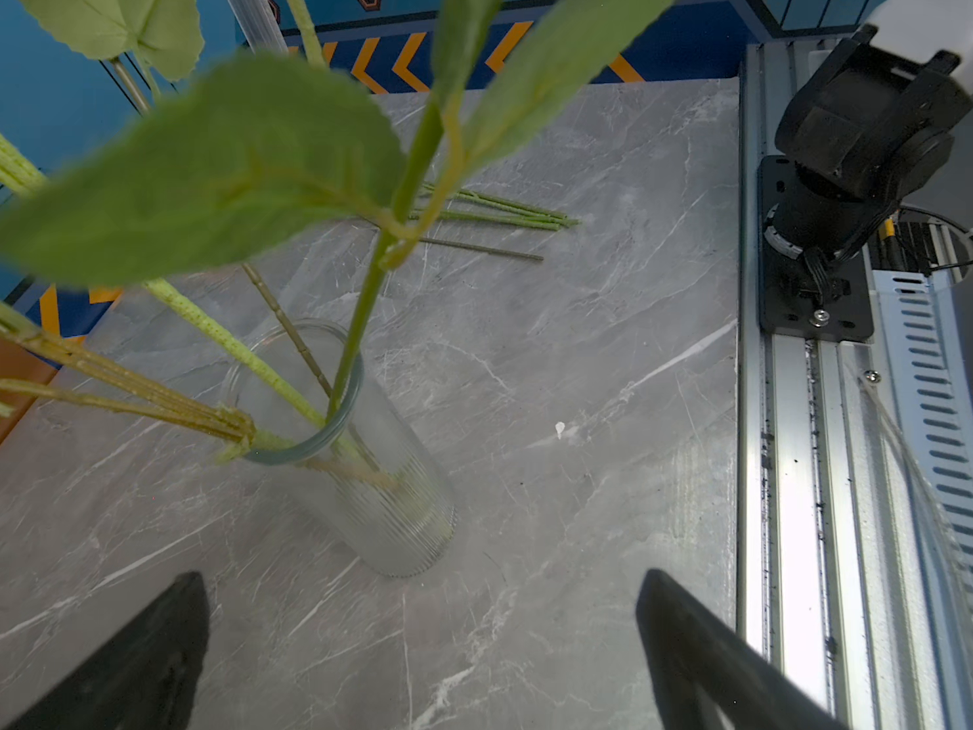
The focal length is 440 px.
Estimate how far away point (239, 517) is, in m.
0.386
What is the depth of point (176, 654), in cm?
8.1
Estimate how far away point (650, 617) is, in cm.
9.2
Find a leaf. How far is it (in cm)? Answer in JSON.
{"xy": [109, 4], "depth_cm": 16.5}
